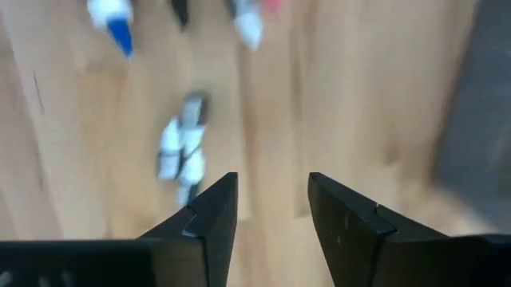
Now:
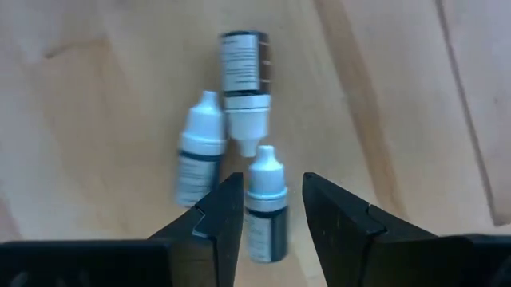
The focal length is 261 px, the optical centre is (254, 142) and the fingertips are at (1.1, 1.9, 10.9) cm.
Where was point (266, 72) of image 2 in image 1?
[204, 117]
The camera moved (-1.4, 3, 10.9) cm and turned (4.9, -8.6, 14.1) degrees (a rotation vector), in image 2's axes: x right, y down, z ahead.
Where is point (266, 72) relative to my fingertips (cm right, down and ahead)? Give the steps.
Match in image 1: (204, 117)
Lens distortion: small
With the camera's turn undone = (204, 117) rotated by (-4.9, 8.6, -14.1) degrees = (242, 147)
Disparity in y = 147 - 72 = 75 px
Pixels from centre = 147 - 142 = 5 px
Depth = (focal length * move down - pixels from centre * move ahead) / disparity = (261 * 3 - 5 * 10.9) / 75 = (783 - 54.5) / 75 = 728.5 / 75 = 9.7 cm
Right of the camera = (x - centre x) * depth / focal length = (266 - 254) * 9.7 / 261 = 0.4 cm
Down from the camera = (y - centre y) * depth / focal length = (72 - 142) * 9.7 / 261 = -2.6 cm
From the fingertips = (right, down, depth) - fingertips = (0.4, -2.6, 9.7) - (1.1, 1.9, 10.9) = (-0.7, -4.5, -1.2) cm
Would closing now pinch that exact spot? no
